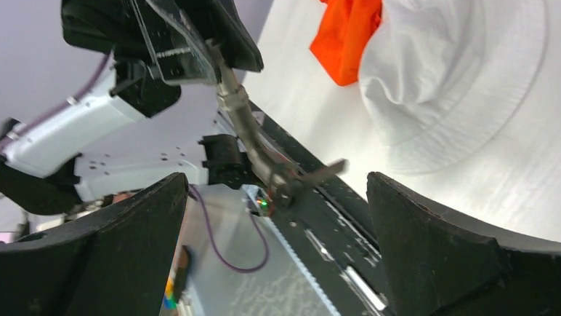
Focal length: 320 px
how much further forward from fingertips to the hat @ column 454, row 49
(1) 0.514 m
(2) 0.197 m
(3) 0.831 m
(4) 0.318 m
2
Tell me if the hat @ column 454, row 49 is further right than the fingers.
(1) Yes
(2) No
1
